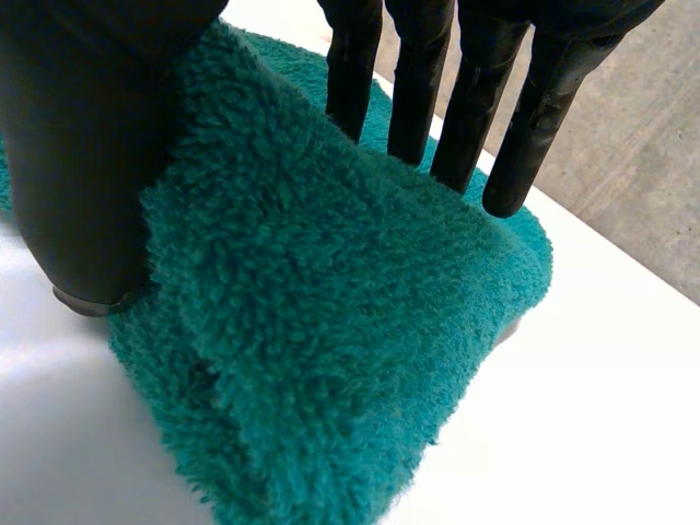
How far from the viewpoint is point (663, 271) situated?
54.5 cm

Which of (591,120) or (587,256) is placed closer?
(587,256)

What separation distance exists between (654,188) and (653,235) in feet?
0.20

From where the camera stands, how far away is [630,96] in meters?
0.55

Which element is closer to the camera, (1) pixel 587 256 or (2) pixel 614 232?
(1) pixel 587 256

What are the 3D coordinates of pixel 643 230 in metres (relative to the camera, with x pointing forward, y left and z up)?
(0.556, -0.387, 0.037)

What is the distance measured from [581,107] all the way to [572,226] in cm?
19.3

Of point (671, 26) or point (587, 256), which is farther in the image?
point (671, 26)

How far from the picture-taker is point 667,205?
537 millimetres

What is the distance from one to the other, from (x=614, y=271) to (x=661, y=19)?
1.149 feet

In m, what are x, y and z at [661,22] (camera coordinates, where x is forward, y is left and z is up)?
(0.528, -0.389, 0.292)

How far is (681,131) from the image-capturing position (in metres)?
0.52

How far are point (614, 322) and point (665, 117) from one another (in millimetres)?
394

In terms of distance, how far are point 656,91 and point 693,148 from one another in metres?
0.09

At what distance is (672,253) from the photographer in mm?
537

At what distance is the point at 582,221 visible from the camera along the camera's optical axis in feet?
1.97

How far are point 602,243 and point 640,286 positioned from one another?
0.12 meters

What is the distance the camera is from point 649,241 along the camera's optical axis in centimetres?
55.3

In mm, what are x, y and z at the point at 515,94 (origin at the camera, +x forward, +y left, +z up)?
(647, -256, 248)

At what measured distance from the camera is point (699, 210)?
51.8 centimetres

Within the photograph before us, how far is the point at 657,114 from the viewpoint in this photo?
1.760ft
